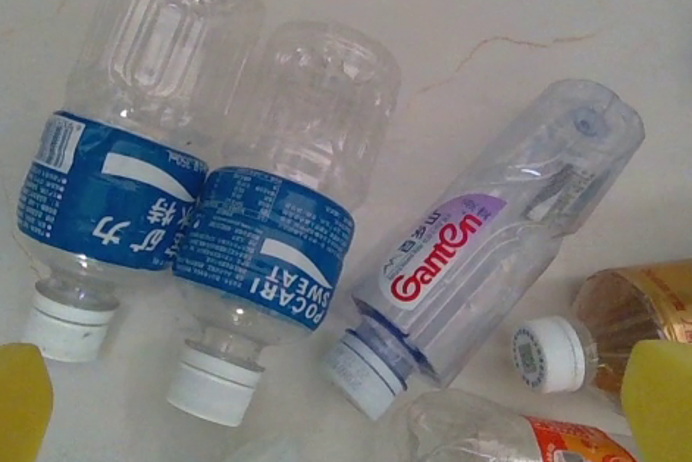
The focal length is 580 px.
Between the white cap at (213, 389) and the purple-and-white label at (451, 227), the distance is 10.9 centimeters.
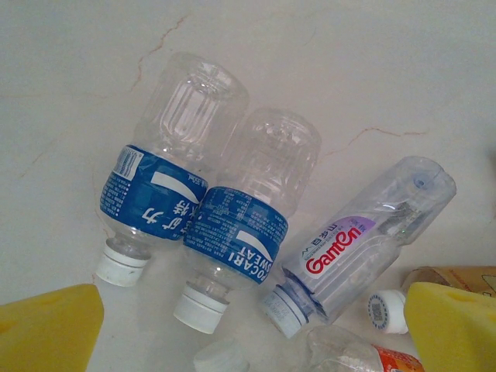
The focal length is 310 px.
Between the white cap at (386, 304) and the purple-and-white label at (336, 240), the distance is 5.8 centimeters.
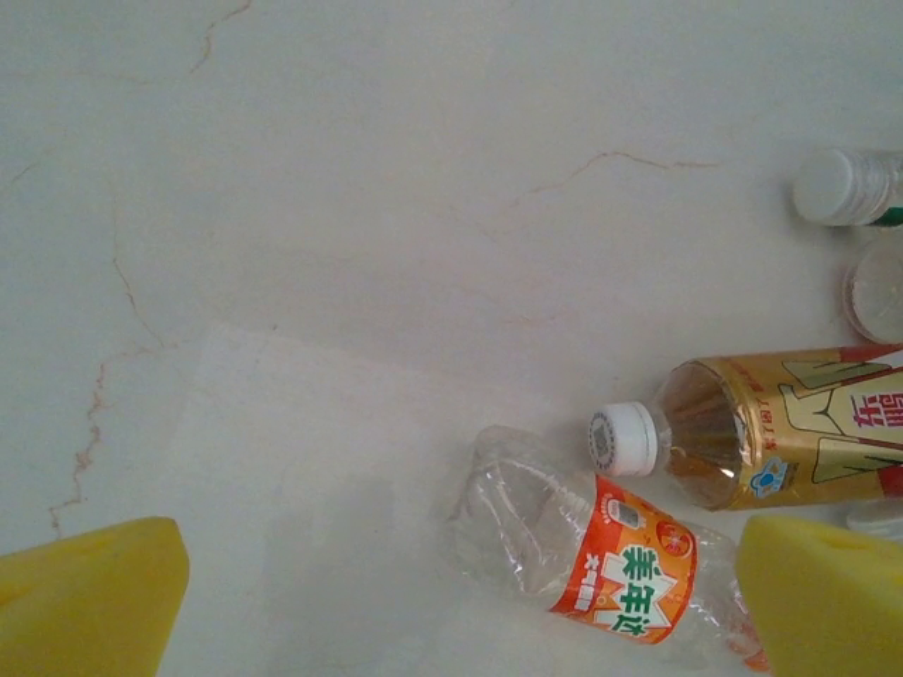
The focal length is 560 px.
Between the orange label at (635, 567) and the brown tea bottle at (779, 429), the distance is 7.7 centimeters.
